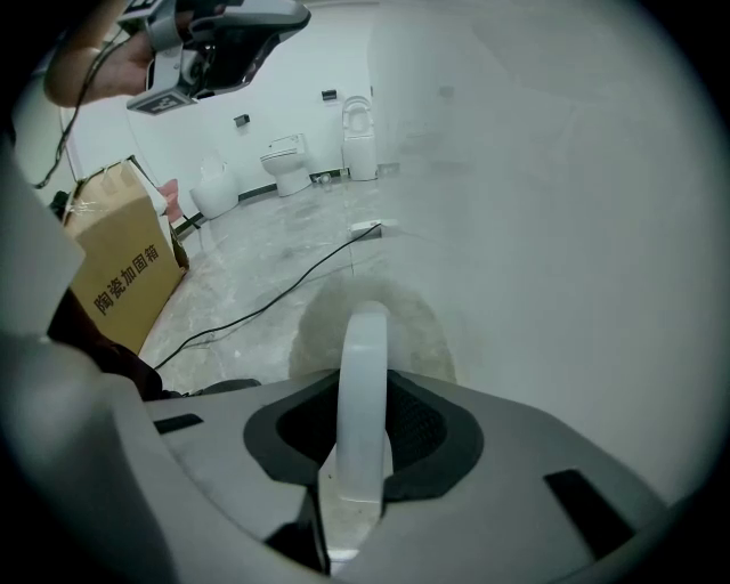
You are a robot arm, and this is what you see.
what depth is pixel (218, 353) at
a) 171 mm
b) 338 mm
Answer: b) 338 mm
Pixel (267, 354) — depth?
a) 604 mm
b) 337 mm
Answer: b) 337 mm
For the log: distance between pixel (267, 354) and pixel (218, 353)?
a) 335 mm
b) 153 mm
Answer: b) 153 mm
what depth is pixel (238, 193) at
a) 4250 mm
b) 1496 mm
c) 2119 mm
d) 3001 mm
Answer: c) 2119 mm
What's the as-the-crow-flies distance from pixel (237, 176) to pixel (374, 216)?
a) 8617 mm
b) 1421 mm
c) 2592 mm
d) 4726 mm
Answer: c) 2592 mm
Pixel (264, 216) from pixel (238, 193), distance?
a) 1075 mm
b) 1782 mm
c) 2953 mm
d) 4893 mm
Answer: b) 1782 mm
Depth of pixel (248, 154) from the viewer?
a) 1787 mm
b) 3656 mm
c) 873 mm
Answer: a) 1787 mm
